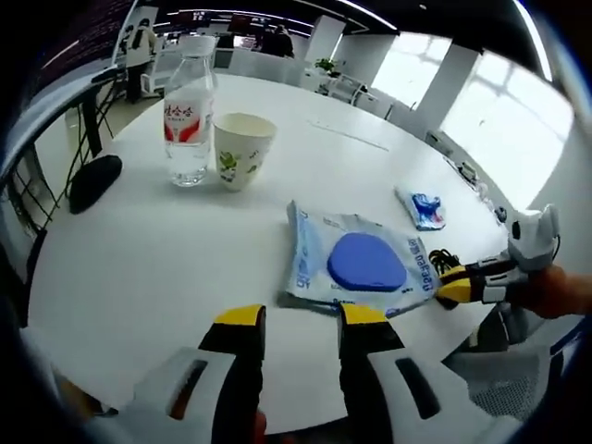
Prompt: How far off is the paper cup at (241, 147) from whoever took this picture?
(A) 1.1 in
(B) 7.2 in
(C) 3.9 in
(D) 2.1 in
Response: B

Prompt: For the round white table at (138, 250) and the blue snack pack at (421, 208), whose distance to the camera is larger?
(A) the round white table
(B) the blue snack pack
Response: B

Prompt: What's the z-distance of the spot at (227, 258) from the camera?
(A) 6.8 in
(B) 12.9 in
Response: A

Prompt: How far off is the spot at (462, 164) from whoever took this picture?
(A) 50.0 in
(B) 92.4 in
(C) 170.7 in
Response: A

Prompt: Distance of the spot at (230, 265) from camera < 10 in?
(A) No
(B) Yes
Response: B

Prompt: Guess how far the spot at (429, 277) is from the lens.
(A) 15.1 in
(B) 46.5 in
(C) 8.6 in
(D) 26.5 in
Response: C

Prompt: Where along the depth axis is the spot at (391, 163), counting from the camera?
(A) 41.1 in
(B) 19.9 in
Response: B

